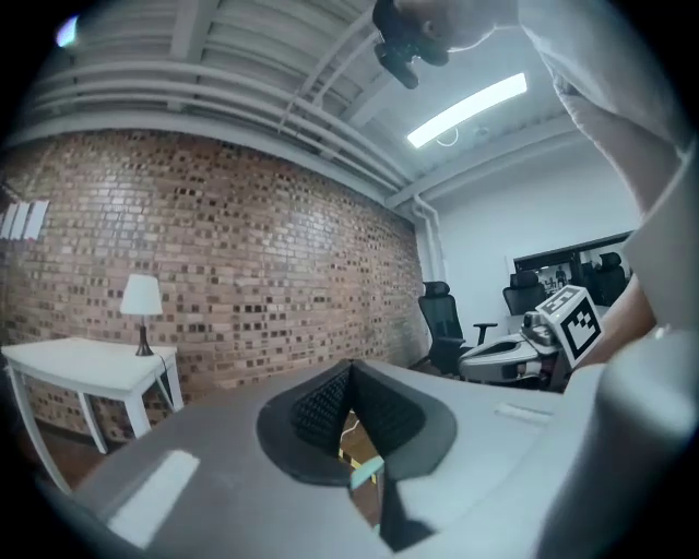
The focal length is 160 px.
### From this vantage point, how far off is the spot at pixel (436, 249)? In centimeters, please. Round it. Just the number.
235

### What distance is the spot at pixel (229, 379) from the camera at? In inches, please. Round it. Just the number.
33

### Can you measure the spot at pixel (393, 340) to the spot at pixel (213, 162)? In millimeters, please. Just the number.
2548

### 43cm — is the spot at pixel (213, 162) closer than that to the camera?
no

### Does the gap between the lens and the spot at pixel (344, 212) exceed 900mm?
yes

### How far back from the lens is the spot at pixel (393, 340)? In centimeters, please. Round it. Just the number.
191

